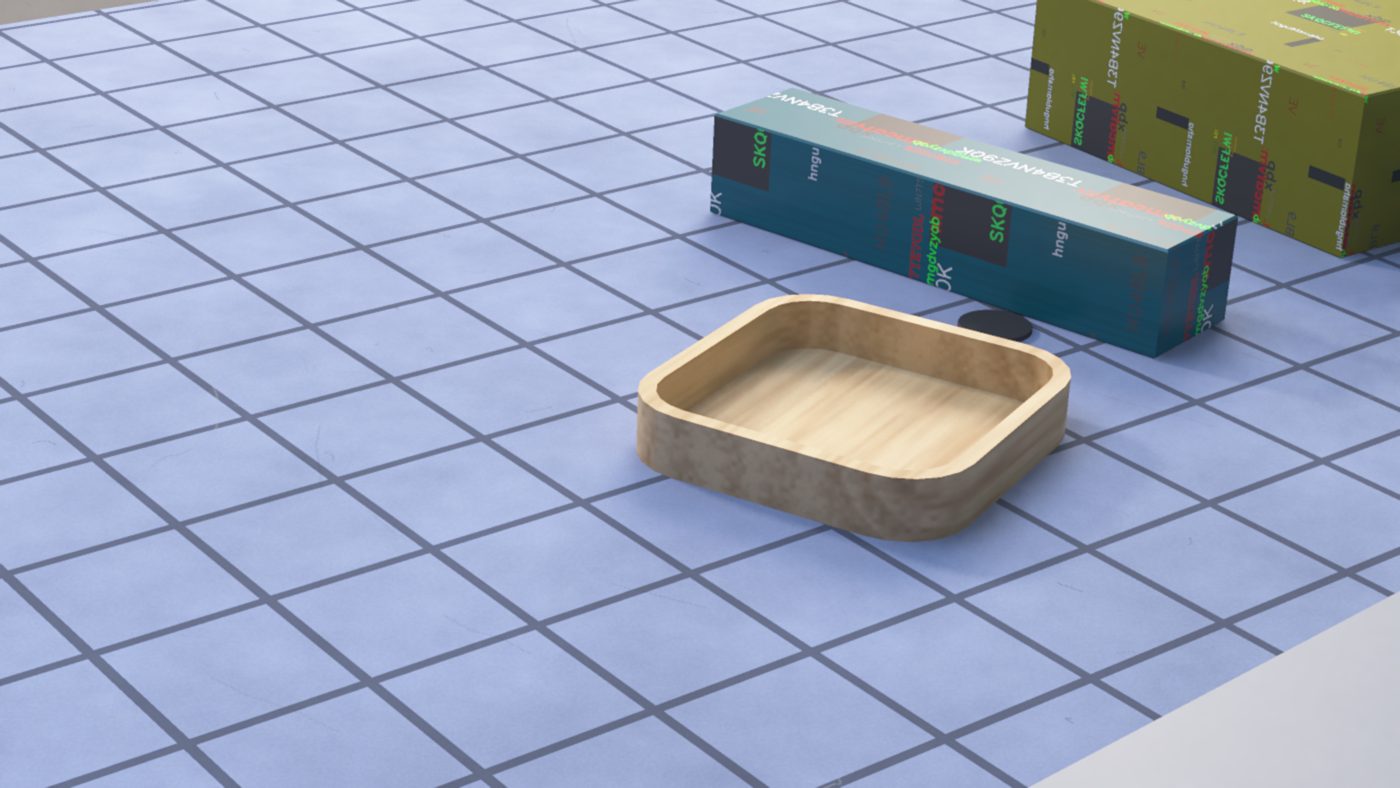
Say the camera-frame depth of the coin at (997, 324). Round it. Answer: 34 in
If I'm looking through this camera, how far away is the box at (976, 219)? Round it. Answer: 34 in
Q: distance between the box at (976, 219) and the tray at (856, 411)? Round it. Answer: 4 in
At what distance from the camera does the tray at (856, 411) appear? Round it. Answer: 31 in
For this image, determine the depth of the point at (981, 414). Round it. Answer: 31 in
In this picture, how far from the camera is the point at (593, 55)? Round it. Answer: 44 in
